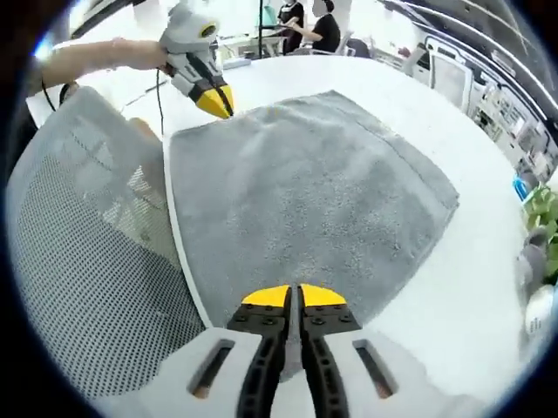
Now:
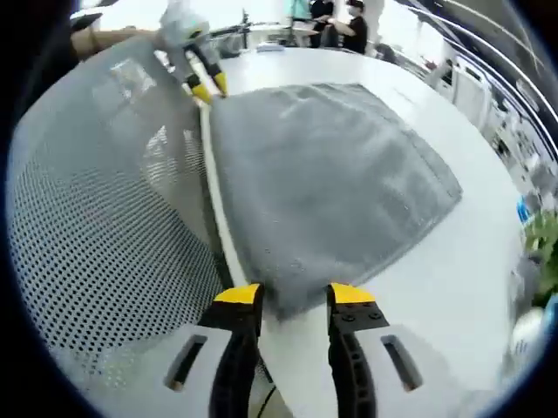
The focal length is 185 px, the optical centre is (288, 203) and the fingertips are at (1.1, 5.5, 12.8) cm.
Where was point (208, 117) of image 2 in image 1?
[169, 163]
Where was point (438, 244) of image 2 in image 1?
[440, 263]
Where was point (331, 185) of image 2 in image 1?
[311, 229]
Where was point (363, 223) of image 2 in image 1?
[352, 268]
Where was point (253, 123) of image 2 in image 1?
[213, 165]
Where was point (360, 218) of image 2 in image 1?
[348, 263]
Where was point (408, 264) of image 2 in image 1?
[411, 292]
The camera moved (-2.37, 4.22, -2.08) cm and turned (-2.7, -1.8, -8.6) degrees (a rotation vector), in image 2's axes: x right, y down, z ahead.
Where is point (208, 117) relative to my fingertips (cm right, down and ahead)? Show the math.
Match in image 1: (169, 163)
Lens distortion: too large to triangulate
Depth ~ 24.4 cm
Right of the camera ~ -12.3 cm
Down from the camera ~ -13.2 cm
From the fingertips = (right, down, depth) - fingertips = (-12.3, -13.2, 24.4) - (1.1, 5.5, 12.8) = (-13.4, -18.7, 11.6) cm
Between the fingers? no
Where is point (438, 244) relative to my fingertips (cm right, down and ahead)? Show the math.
Match in image 1: (440, 263)
Lens distortion: too large to triangulate
Depth ~ 17.4 cm
Right of the camera ~ 19.3 cm
Down from the camera ~ 5.3 cm
From the fingertips = (right, down, depth) - fingertips = (19.3, 5.3, 17.4) - (1.1, 5.5, 12.8) = (18.2, -0.2, 4.6) cm
Between the fingers? no
